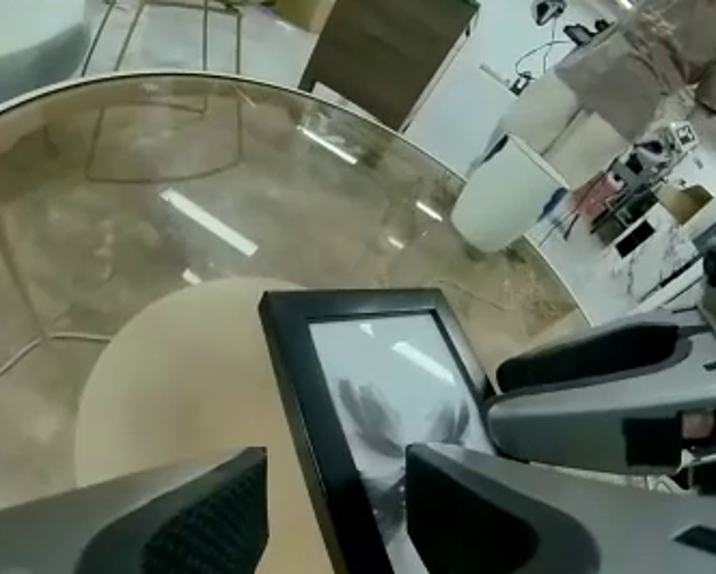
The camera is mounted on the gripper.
> How far is the spot at pixel 197,48 from where the picture was taken in centimeters?
131.7 centimeters.
> Camera-to-spot at pixel 201,270 range in centimeters?
38.4 centimeters.
> Please report how much more distance separates the camera from the spot at pixel 475,100 than from the spot at pixel 574,365. (Unit: centimeters)
212.2 centimeters.
